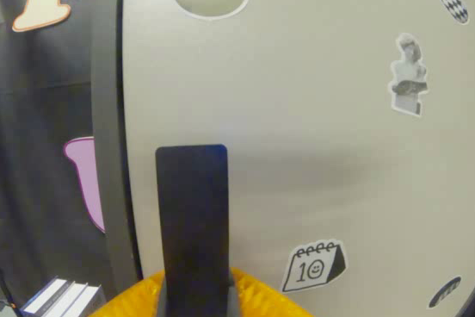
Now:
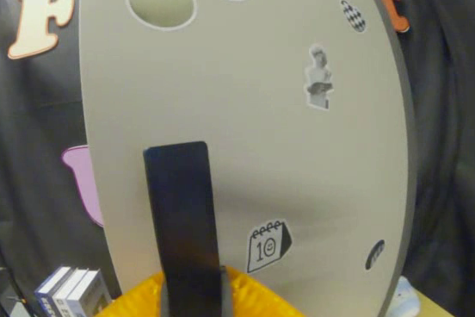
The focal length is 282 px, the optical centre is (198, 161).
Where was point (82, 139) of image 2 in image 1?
[88, 130]
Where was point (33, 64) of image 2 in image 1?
[41, 38]
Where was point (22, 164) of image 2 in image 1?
[19, 153]
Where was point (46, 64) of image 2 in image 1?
[55, 39]
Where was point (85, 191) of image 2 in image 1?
[87, 189]
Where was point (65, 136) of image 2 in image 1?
[70, 124]
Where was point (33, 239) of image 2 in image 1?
[26, 239]
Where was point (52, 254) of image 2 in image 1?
[47, 257]
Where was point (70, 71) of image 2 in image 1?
[82, 48]
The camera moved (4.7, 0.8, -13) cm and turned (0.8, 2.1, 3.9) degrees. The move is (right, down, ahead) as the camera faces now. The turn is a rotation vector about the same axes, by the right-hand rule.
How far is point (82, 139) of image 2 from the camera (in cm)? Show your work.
Same point in image 1: (88, 130)
Lens distortion: too large to triangulate
Depth ≈ 74.4 cm
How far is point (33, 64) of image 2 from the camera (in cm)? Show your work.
Same point in image 1: (41, 38)
Lens distortion: too large to triangulate
Depth ≈ 70.7 cm
